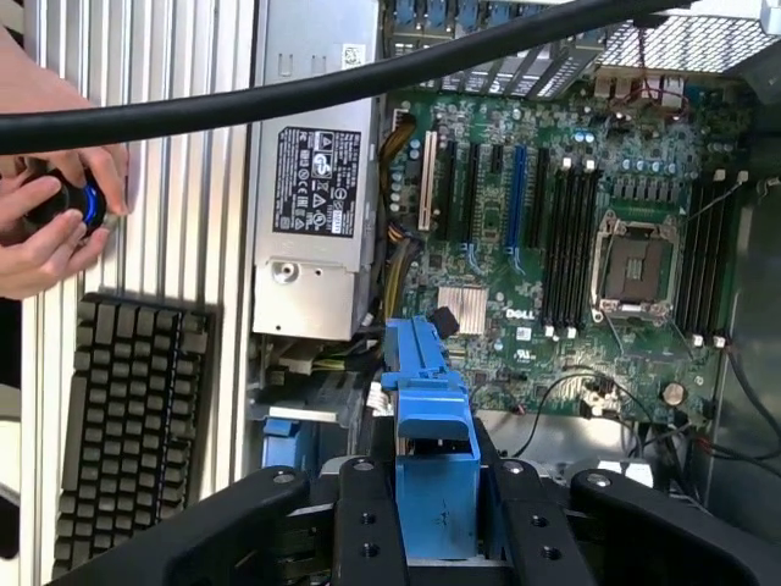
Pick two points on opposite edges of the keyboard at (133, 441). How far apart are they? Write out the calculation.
True size ≈ 12.1 cm
Opposite edges: (68, 435), (196, 447)
Size in the image = √((196 - 68)² + (447 - 435)²) = 129 px
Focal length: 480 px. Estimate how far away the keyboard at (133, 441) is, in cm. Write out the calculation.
Distance = focal length · true size / size in the image = 480 · 12.1 / 129 = 45.0 cm
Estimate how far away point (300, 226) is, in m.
0.30
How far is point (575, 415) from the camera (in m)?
0.46
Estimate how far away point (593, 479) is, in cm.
10.3
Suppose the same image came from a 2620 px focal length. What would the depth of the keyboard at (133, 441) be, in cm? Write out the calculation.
Distance = focal length · true size / size in the image = 2620 · 12.1 / 129 = 245.8 cm
